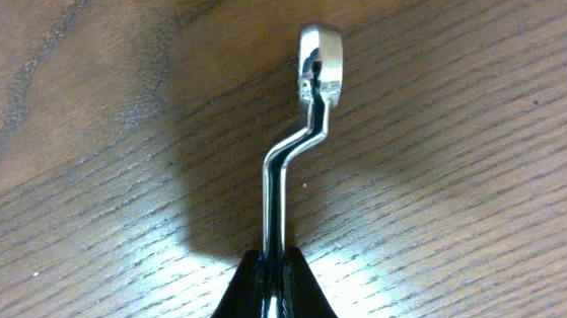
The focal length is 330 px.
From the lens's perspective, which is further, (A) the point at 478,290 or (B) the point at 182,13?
(A) the point at 478,290

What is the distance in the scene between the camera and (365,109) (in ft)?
0.27

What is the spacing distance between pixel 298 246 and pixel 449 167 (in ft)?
0.15

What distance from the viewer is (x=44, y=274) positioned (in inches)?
3.73

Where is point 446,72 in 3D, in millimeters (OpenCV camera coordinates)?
(39, -21, 81)

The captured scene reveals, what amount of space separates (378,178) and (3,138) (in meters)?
0.10

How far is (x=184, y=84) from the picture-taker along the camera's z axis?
0.08 metres

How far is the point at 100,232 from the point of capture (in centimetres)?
9.1

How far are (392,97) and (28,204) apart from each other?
0.10 m

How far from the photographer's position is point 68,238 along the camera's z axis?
0.09 m

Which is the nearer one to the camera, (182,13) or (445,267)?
(182,13)

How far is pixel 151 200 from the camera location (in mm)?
88

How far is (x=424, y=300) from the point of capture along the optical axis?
0.10 m

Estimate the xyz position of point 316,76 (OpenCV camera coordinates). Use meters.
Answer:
(0.008, -0.019, 0.077)

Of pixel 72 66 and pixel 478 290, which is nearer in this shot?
pixel 72 66

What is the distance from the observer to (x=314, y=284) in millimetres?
71

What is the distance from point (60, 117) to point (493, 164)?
0.11 metres

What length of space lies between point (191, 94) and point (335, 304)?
0.07 meters

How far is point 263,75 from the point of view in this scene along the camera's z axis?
0.08 m

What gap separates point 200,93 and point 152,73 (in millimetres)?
13

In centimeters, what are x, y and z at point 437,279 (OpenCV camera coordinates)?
(4.4, 3.5, 9.7)
